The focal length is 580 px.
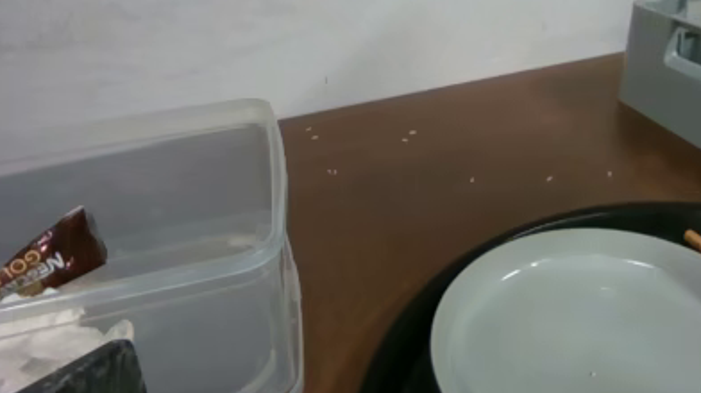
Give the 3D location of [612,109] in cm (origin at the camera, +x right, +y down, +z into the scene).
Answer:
(26.9, -8.9, 56.2)

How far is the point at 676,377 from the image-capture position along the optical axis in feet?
0.929

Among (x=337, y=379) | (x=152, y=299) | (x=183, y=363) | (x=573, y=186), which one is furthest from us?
(x=573, y=186)

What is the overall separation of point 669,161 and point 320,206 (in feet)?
0.981

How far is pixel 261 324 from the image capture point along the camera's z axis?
0.278 meters

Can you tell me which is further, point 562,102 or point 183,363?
point 562,102

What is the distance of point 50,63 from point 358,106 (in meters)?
0.294

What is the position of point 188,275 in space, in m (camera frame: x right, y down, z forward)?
(-0.066, 0.033, 0.254)

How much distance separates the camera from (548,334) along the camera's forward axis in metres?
0.320

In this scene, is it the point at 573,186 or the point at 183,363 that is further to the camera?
the point at 573,186

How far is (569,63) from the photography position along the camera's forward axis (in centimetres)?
68.7

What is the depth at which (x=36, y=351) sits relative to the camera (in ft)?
0.853

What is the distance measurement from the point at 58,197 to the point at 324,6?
30.9cm

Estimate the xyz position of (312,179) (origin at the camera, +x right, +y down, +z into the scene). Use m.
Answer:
(-0.032, -0.015, 0.521)

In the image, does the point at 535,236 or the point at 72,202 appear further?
the point at 72,202

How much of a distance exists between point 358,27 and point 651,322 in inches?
16.48

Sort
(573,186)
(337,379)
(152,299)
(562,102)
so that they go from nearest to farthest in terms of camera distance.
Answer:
(152,299), (337,379), (573,186), (562,102)

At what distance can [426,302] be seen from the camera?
13.27 inches

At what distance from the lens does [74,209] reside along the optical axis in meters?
0.426

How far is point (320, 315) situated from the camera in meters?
0.373

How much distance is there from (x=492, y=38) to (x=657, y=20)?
19.9 cm

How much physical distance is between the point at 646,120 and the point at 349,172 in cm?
29.4

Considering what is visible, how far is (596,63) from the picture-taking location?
0.677m
